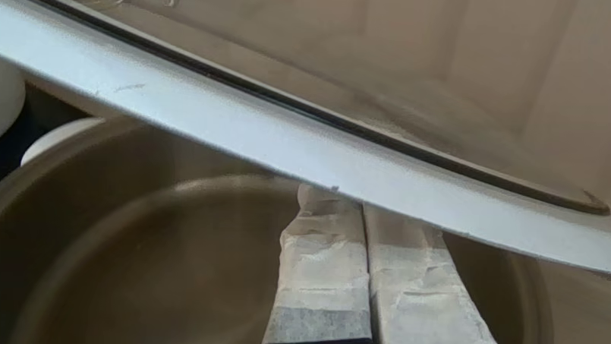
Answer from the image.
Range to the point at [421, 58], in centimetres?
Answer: It's roughly 39.6 centimetres from the lens.
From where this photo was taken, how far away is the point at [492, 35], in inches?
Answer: That's 14.0 inches.
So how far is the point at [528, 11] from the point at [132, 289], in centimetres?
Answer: Straight line: 33.9 centimetres.
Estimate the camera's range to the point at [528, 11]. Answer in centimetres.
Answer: About 33.4 centimetres from the camera.
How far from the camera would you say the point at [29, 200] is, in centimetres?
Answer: Roughly 30.8 centimetres from the viewpoint.
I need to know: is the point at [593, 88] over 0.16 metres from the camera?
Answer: Yes.
